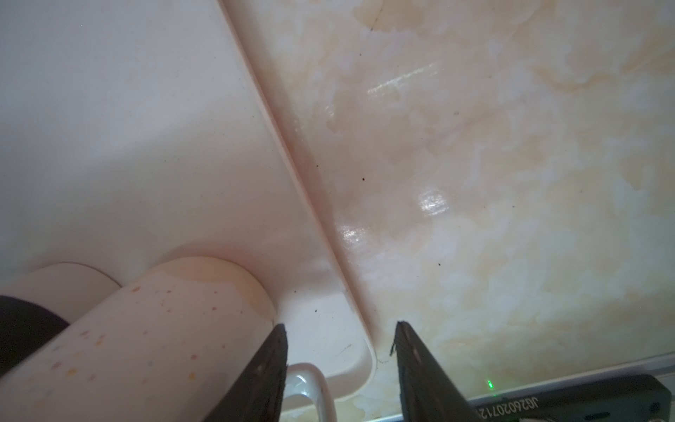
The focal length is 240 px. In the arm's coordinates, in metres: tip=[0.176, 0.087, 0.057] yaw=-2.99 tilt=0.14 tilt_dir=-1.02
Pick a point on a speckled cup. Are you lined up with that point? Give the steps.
Speckled cup: at (153, 356)
Where the gripper would land: (344, 269)
Error right in the picture ~ -0.067 m
Error up in the picture ~ 0.002 m
Picture right, in the arm's axes = (cos(yaw), sin(yaw)) = (cos(-2.99), sin(-2.99)) = (-0.989, -0.151)
Picture up, in the arm's axes = (-sin(yaw), cos(yaw)) = (0.151, -0.989)
Move = error right * picture right + error up * picture up = -0.067 * (-0.989, -0.151) + 0.002 * (0.151, -0.989) = (0.067, 0.008) m
New position = tip + move = (0.176, 0.087) + (0.067, 0.008) = (0.243, 0.095) m
Length of the move = sqrt(0.067**2 + 0.008**2) = 0.067 m
Lined up (within 0.02 m)? 0.067 >= 0.02, so no
